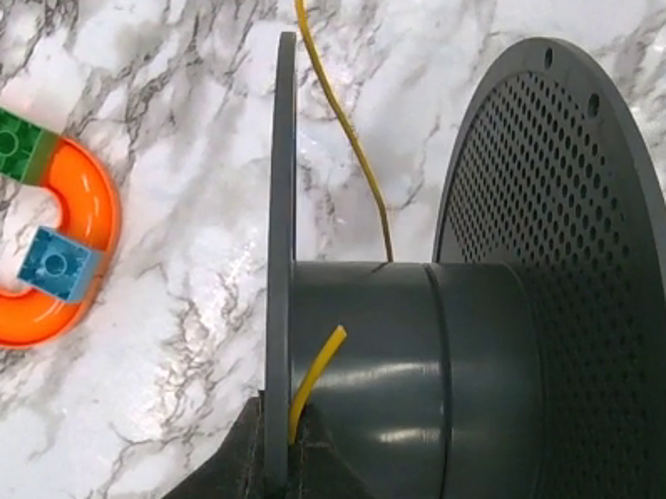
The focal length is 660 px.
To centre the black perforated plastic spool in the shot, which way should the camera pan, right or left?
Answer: right
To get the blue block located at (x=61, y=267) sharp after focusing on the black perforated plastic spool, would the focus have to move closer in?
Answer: no
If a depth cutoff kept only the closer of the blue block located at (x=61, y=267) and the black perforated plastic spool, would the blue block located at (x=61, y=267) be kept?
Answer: no
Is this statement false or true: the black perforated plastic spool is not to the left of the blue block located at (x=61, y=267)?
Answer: true
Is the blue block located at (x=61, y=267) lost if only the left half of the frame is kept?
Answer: no
